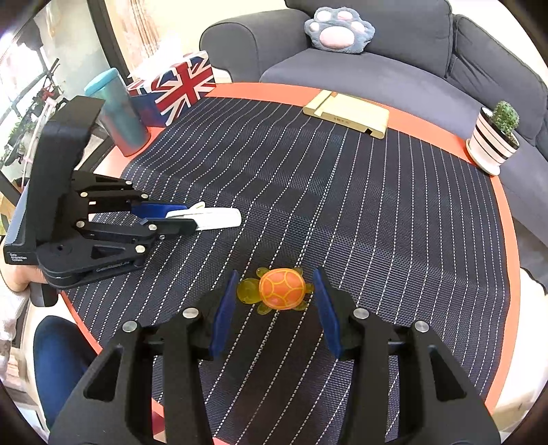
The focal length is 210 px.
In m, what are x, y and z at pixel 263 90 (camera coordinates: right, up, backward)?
(-0.021, 0.256, -0.354)

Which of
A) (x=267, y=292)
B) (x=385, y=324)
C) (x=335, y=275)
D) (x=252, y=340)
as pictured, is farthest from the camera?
(x=335, y=275)

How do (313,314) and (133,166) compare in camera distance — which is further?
(133,166)

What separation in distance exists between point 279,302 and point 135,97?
0.40 meters

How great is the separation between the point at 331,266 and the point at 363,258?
30 mm

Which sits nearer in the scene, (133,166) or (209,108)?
(133,166)

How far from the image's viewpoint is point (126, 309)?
0.546 ft

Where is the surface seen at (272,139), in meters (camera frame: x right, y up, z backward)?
(-0.002, 0.110, -0.268)

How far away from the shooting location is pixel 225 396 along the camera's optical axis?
0.13 metres

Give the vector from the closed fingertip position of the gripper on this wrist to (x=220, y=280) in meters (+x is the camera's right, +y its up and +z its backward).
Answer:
(-0.049, -0.016, -0.051)

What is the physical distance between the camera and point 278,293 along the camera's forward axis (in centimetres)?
11.2

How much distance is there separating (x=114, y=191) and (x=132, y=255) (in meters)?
0.08

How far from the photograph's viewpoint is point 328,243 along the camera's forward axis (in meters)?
0.19

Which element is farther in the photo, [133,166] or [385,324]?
[133,166]

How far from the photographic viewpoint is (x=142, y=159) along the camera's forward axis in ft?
0.91

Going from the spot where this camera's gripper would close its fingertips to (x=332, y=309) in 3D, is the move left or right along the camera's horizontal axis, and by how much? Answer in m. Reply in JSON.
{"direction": "right", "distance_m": 0.024}

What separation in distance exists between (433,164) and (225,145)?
0.30 metres

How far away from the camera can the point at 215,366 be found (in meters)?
0.14

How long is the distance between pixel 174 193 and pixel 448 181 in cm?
36.1

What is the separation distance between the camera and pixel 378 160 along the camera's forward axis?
0.777ft

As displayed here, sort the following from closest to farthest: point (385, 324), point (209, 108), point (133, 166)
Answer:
point (385, 324) → point (133, 166) → point (209, 108)

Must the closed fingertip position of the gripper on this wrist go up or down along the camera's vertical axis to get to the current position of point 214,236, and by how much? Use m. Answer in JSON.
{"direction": "up", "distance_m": 0.022}

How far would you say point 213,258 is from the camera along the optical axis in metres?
0.19

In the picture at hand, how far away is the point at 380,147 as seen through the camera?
0.817 ft

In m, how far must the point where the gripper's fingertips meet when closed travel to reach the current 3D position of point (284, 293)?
0.02

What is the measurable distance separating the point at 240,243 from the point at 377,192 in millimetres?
156

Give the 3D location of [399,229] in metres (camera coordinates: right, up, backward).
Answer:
(0.127, -0.007, -0.187)
